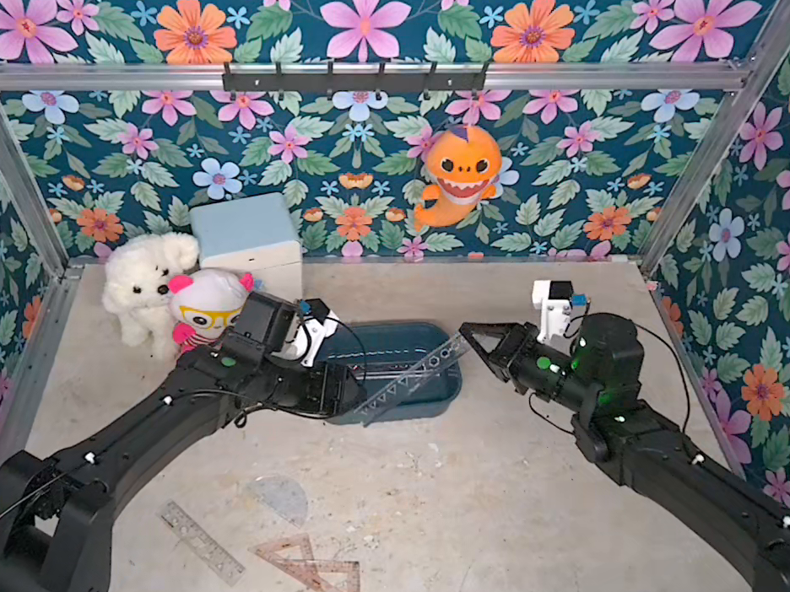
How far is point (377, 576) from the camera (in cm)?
85.2
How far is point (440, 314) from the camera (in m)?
1.158
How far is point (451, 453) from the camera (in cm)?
97.2
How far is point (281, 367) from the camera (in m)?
0.742
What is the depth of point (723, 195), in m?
1.053
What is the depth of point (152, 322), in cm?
103.2
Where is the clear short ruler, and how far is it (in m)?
(226, 566), 0.860 m
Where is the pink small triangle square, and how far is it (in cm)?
(340, 579), 84.8 cm
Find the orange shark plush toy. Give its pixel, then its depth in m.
(464, 163), 0.985 m
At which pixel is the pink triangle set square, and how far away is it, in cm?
(294, 554), 87.1 cm
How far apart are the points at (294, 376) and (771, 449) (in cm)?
75.9
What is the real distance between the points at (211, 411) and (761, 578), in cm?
46.3
